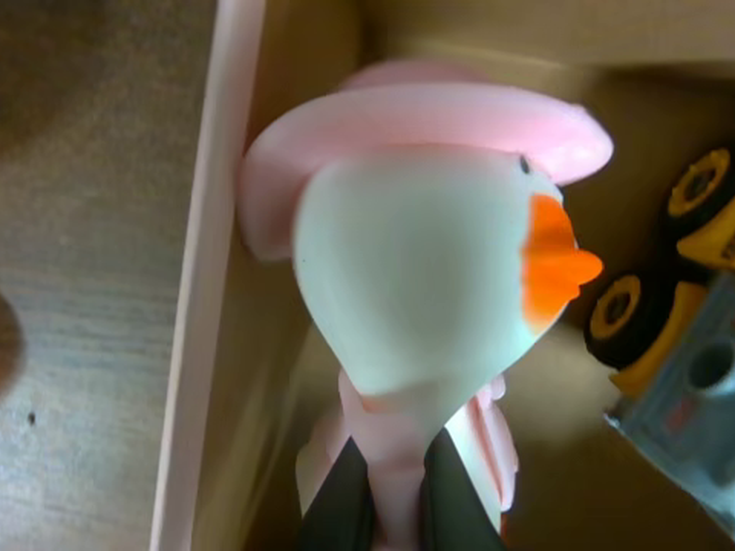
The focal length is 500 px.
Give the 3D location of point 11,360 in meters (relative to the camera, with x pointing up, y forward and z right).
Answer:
(-0.033, 0.196, -0.138)

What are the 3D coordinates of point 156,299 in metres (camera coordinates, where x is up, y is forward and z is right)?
(-0.009, 0.186, -0.078)

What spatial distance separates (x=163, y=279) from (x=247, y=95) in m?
0.123

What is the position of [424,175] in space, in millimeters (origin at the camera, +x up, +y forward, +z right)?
(16, 80, 9)

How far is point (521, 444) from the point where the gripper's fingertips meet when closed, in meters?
0.102

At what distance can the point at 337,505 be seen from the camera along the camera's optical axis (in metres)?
0.065

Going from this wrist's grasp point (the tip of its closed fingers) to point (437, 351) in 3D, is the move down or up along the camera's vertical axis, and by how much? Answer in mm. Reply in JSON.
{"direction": "up", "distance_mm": 22}

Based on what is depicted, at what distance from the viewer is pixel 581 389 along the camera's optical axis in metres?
0.173

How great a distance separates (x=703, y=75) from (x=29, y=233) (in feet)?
0.765

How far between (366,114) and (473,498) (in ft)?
0.192

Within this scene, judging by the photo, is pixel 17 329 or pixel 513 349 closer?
pixel 513 349

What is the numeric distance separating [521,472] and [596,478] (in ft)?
0.091

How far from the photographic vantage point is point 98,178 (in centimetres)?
18.2

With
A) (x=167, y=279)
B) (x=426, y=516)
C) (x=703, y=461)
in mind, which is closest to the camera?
(x=426, y=516)

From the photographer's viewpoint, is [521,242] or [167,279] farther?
[167,279]

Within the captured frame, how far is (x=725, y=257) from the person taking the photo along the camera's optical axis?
0.125 metres

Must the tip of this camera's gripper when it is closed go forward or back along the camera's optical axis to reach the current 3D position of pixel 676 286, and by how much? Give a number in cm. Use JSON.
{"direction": "forward", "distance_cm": 4.4}

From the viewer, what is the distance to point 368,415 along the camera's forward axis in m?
0.080

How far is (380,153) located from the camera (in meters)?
0.081

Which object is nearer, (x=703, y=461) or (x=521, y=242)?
(x=521, y=242)

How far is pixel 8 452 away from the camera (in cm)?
20.2

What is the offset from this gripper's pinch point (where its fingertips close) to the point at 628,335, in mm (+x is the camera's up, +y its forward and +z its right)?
(17, 50, 75)

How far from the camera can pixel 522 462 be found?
0.179m

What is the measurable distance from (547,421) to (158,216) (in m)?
0.158

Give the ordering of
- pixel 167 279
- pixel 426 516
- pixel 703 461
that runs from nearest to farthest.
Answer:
pixel 426 516, pixel 703 461, pixel 167 279

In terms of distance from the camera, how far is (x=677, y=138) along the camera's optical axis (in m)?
0.156
